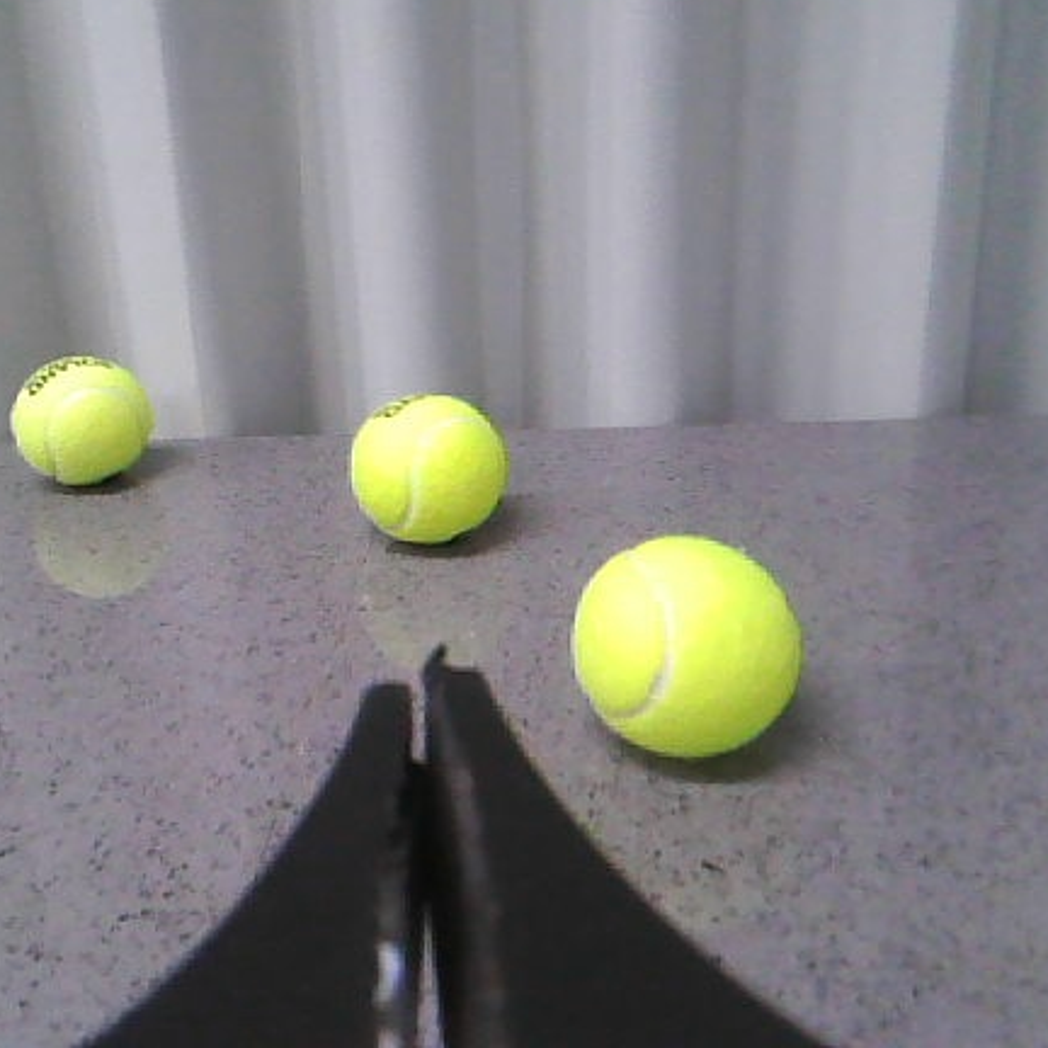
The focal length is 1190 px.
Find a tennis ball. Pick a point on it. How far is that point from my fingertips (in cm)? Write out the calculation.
Where the fingertips would meet: at (435, 765), depth: about 11.7 cm
Tennis ball: at (685, 624), depth: about 34.3 cm
Forward = object depth - fingertip depth = 34.3 - 11.7 = 22.6 cm
Right of the fingertips: about 7.7 cm
Down from the fingertips: about 2.2 cm
Straight-line distance = sqrt(forward^2 + right^2 + down^2) = sqrt(22.6^2 + 7.7^2 + 2.2^2) = 24.0 cm
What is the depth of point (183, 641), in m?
0.458
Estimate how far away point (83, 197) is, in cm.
67.8
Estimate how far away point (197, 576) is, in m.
0.513
